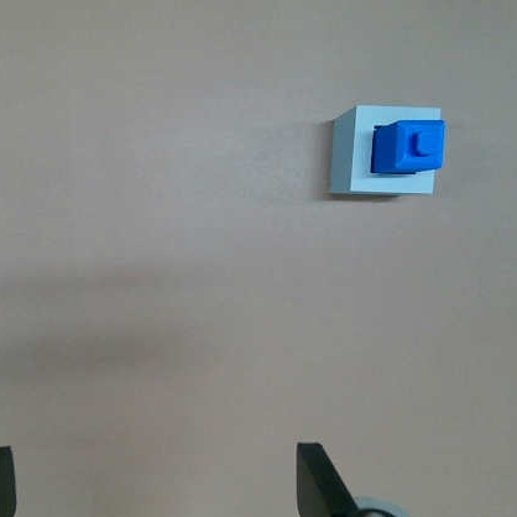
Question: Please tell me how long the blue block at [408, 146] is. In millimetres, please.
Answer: 71 millimetres

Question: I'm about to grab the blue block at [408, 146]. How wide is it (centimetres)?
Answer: 4.9 centimetres

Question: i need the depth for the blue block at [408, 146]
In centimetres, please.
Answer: 45.9 centimetres

